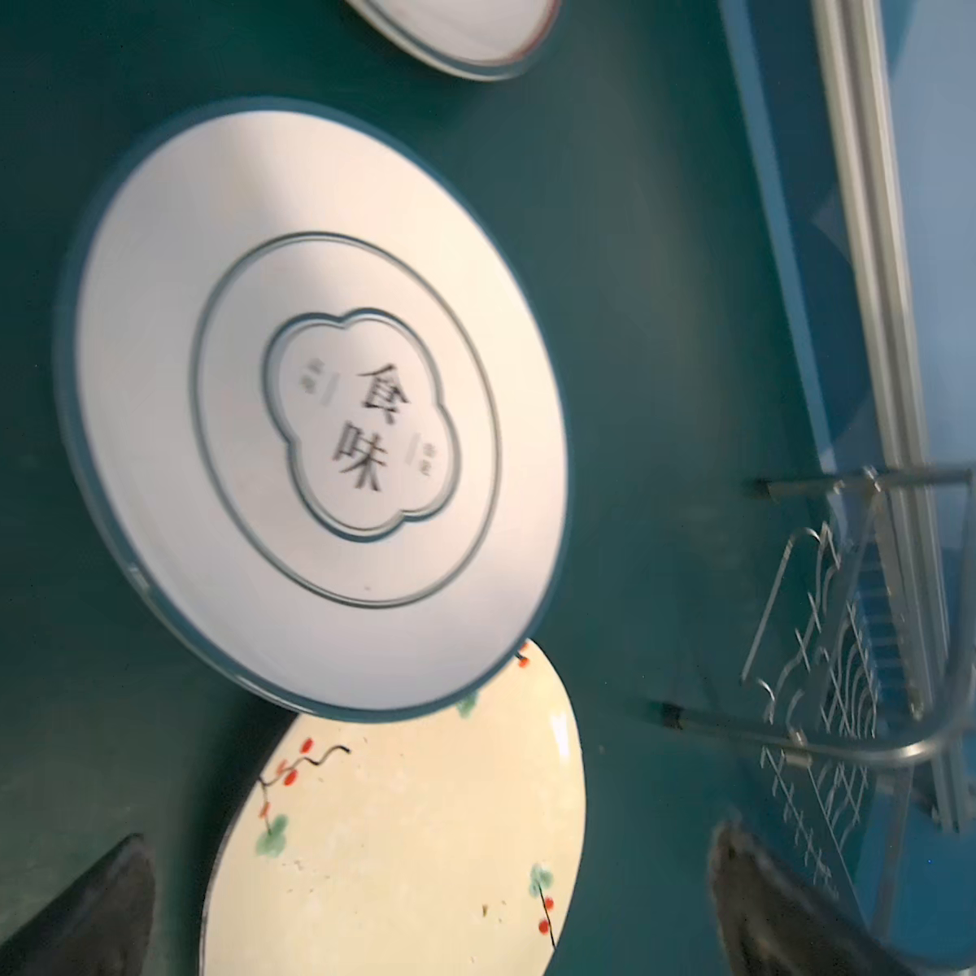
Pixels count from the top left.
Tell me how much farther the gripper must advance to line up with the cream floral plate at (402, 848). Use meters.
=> 0.089 meters
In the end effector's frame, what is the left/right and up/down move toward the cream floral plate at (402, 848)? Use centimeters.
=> Left: 1.1 centimeters; down: 12.6 centimeters
